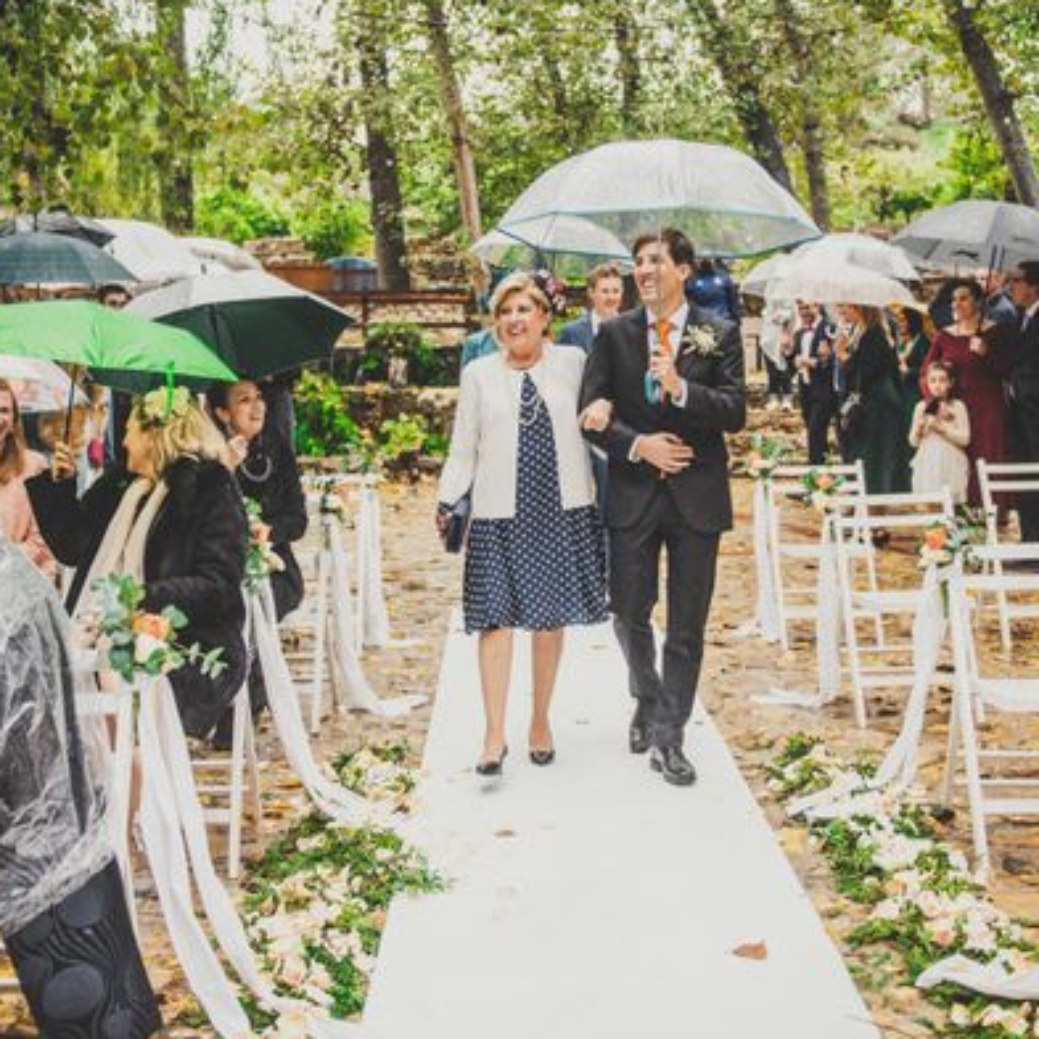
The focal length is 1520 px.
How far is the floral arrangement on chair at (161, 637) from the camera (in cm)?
393.9
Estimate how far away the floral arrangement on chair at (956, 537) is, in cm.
578.1
